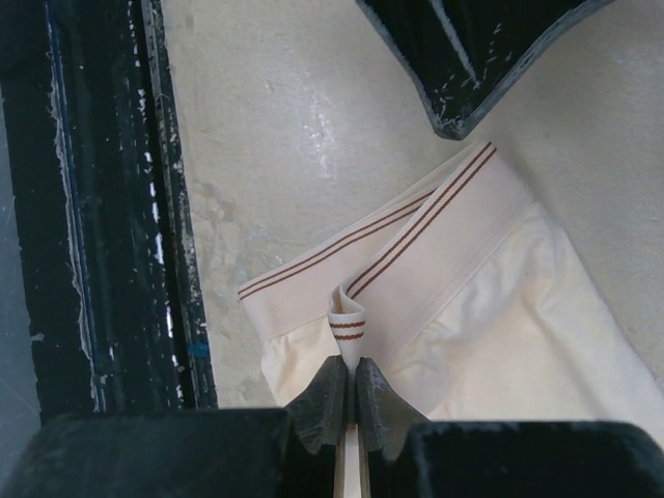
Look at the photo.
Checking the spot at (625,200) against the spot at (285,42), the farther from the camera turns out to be the spot at (285,42).
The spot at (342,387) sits 12 centimeters from the camera.
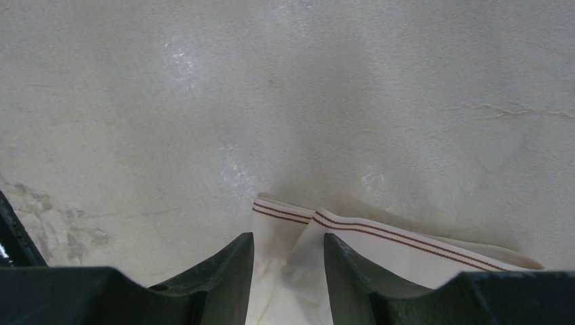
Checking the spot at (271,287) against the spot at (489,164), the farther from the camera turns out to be the spot at (271,287).
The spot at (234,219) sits 19 centimeters from the camera.
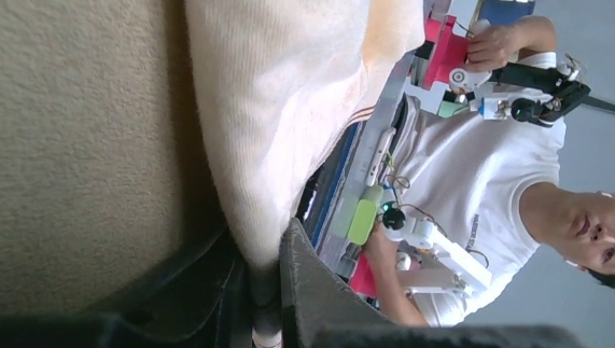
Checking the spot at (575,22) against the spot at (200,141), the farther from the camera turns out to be the spot at (575,22).
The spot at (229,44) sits 8 centimeters from the camera.
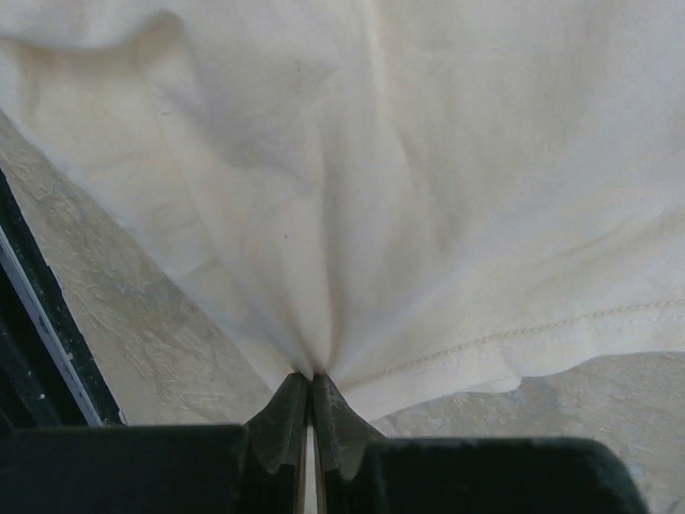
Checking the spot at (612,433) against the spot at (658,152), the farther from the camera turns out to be the spot at (612,433).
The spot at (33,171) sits 13 centimeters from the camera.
